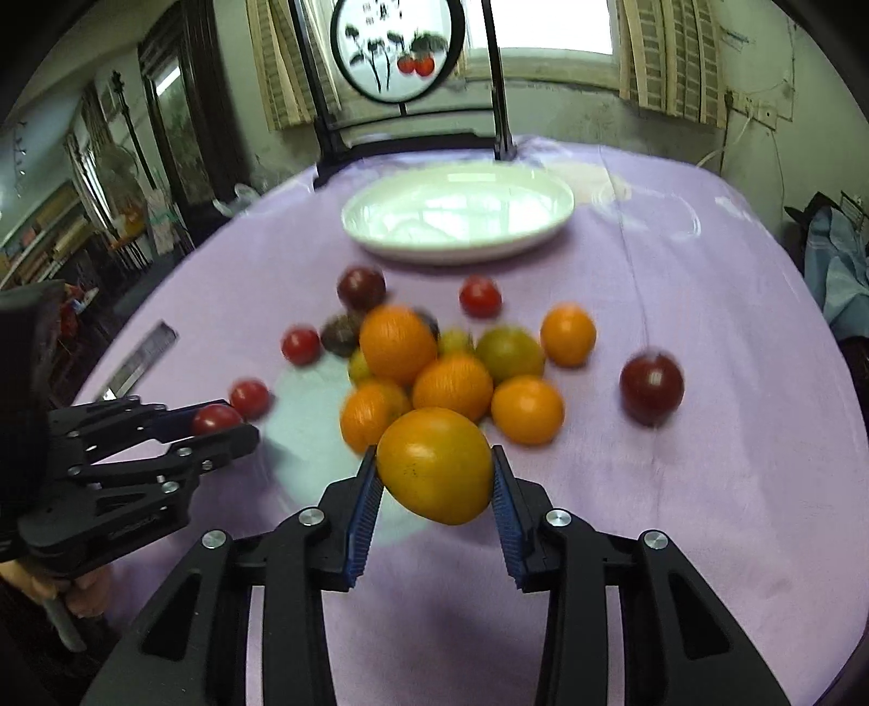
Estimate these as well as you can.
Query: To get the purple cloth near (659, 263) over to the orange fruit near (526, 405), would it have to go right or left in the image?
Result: Left
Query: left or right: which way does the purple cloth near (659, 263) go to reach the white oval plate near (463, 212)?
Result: Left
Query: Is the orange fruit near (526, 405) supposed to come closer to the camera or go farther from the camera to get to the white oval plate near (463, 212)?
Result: Farther
